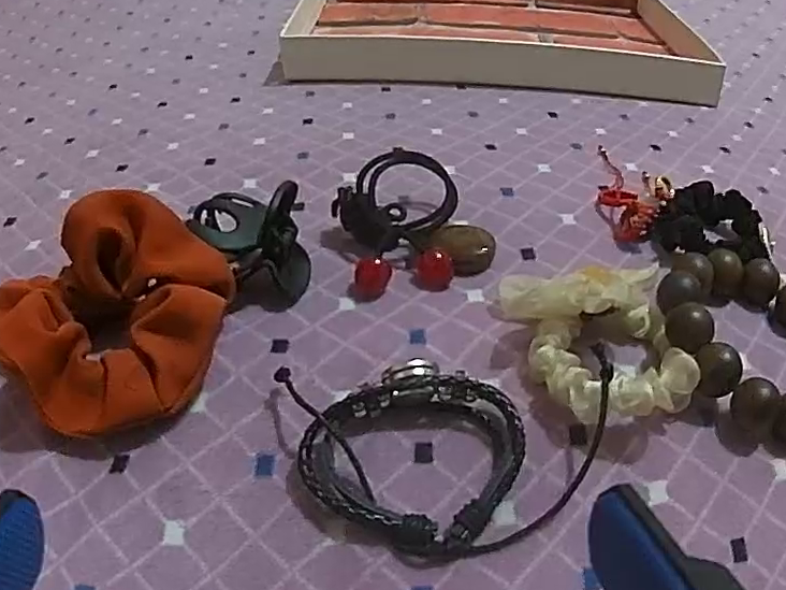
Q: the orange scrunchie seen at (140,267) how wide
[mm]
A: 85
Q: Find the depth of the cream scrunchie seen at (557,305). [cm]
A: 22.7
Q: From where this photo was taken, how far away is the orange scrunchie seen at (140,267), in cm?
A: 23.1
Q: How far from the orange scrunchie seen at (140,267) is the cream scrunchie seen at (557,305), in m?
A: 0.150
